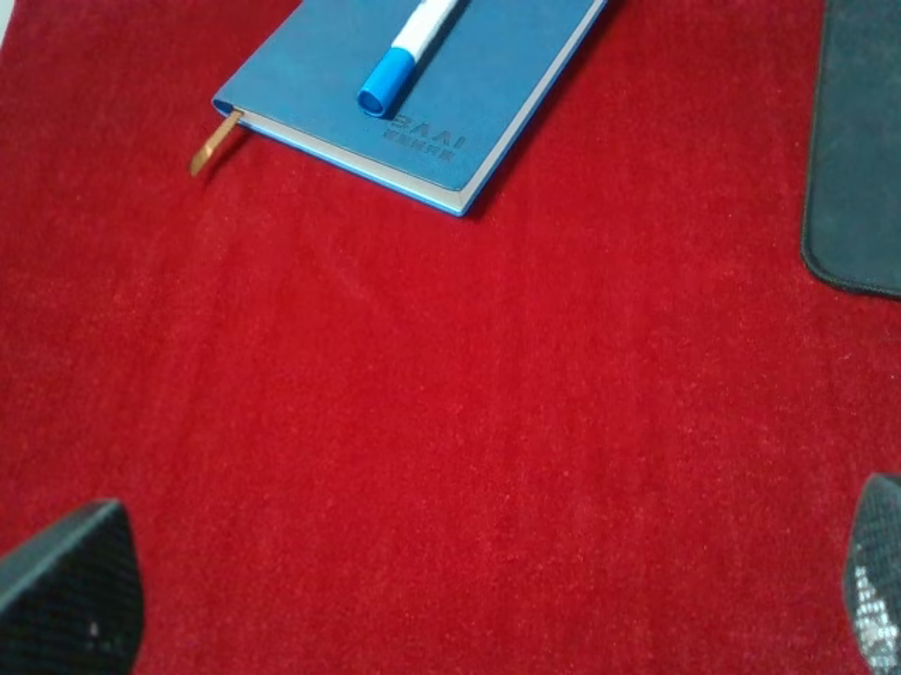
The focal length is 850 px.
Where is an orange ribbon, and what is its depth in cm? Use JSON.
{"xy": [214, 142], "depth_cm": 47.2}
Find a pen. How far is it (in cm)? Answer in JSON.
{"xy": [403, 65], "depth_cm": 46.4}
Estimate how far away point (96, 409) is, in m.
0.41
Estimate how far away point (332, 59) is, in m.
0.49
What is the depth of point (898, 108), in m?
0.47
